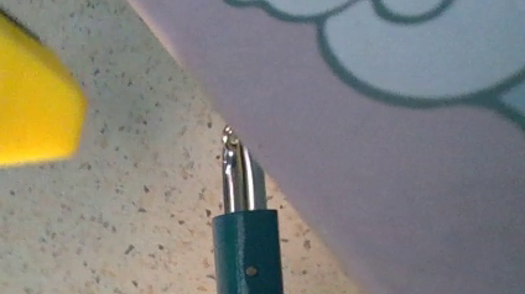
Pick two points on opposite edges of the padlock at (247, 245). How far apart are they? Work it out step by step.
Physical size ≈ 1.2 cm
Opposite edges: (214, 248), (278, 243)
Size in the image = √((278 - 214)² + (248 - 243)²) = 64 px
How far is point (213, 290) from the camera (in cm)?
14.5
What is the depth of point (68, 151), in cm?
11.4
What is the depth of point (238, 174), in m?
0.090
